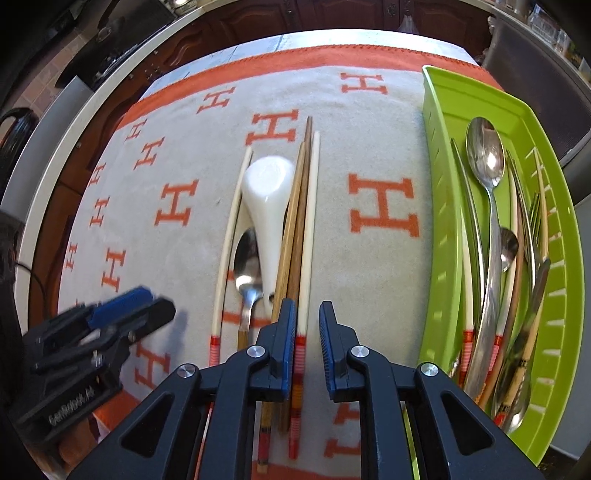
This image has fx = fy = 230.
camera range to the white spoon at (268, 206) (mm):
139
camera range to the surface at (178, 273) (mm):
161
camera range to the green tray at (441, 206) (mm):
114
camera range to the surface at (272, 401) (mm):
65
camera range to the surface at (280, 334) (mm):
91
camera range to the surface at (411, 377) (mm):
68
